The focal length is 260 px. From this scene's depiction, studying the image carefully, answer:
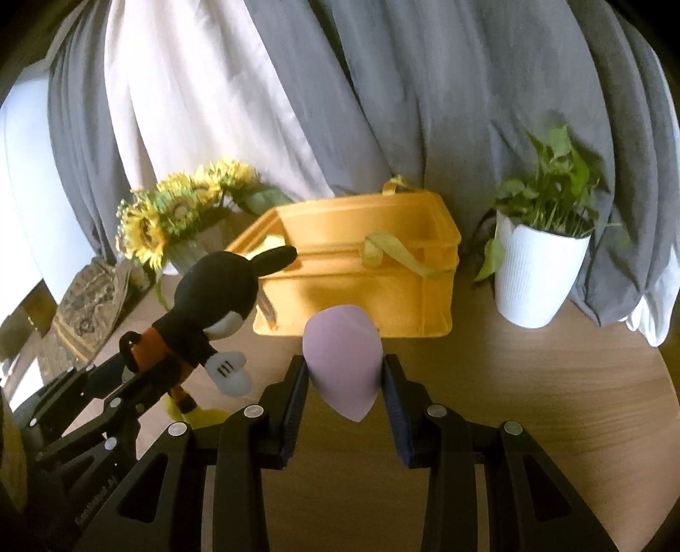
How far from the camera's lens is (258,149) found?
0.40 metres

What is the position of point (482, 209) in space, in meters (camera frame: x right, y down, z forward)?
(0.224, -0.133, 0.368)

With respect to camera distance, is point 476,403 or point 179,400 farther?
point 476,403

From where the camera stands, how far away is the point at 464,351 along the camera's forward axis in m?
0.30

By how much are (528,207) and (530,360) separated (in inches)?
7.51

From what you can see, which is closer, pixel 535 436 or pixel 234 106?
pixel 535 436

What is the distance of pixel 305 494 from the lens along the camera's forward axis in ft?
0.64

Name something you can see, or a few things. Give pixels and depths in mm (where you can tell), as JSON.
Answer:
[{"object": "wooden table", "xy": [553, 382], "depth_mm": 232}, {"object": "green plant", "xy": [559, 180]}, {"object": "box", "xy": [383, 271], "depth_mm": 280}, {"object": "pink egg-shaped sponge", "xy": [342, 353], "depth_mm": 104}]

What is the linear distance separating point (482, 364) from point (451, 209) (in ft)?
0.80

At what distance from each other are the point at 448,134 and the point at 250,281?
32.0 centimetres

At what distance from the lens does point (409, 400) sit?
0.08 m

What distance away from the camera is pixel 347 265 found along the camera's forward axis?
0.935ft

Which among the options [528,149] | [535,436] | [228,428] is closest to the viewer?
[228,428]

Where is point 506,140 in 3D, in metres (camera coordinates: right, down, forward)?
(0.274, -0.254, 0.322)

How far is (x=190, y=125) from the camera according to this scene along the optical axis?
1.268ft

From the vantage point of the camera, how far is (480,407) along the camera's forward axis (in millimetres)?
239

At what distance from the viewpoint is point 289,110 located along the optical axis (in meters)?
0.42

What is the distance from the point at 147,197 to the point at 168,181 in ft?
0.16
